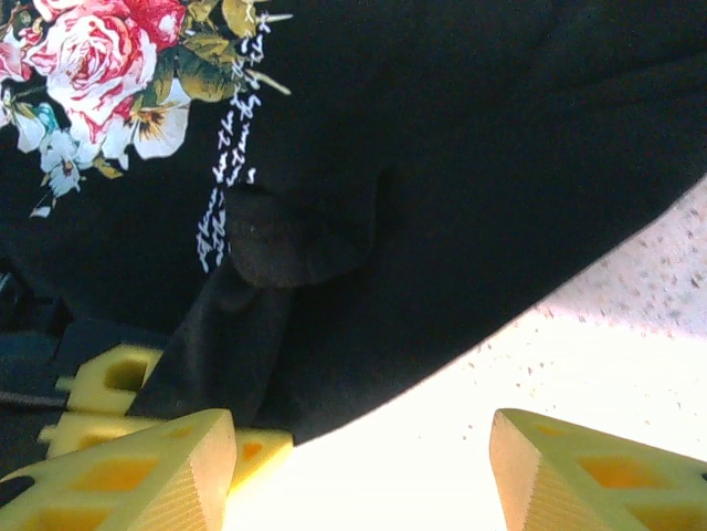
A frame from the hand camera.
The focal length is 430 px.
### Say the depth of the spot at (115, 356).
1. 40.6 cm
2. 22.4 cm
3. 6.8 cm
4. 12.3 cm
4

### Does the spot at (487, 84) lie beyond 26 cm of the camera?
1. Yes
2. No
2

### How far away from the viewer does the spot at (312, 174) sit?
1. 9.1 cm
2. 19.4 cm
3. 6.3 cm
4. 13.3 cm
2

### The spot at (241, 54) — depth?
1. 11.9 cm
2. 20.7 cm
2

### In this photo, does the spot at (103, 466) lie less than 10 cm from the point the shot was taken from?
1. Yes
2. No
1

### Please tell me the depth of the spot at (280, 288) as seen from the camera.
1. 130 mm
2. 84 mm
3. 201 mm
1

